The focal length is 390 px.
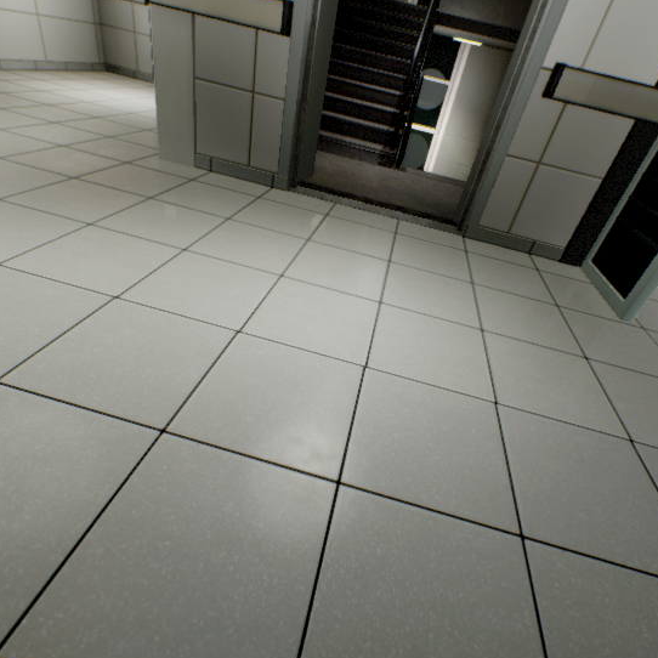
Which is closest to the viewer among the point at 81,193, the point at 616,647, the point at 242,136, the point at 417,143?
the point at 616,647

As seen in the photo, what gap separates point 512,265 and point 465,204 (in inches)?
24.9

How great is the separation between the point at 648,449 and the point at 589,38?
226 cm

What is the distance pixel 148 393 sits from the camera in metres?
1.19

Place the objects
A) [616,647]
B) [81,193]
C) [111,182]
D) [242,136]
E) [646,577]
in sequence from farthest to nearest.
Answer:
[242,136] → [111,182] → [81,193] → [646,577] → [616,647]

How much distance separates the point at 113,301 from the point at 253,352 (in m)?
0.59

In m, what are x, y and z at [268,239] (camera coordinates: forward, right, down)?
(2.22, -0.34, -0.51)

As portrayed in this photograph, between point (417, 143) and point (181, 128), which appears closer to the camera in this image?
point (181, 128)

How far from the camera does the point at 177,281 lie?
1.71 m

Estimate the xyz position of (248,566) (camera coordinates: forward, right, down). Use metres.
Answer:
(0.86, -0.17, 0.51)

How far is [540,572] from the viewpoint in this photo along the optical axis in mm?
951

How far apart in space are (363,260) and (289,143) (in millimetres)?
1201

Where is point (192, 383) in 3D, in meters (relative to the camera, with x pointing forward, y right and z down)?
(1.26, -0.43, 0.17)

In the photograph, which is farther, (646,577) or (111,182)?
(111,182)

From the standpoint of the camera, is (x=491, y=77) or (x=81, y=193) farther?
(x=491, y=77)

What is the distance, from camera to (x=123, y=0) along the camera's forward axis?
18.3 ft

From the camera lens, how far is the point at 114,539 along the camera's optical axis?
867 mm

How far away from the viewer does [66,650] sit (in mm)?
717

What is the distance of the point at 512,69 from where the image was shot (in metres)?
2.46

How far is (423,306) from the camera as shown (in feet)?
6.26

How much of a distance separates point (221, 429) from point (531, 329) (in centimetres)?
156

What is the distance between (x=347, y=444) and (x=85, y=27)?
736 cm

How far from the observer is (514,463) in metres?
1.21
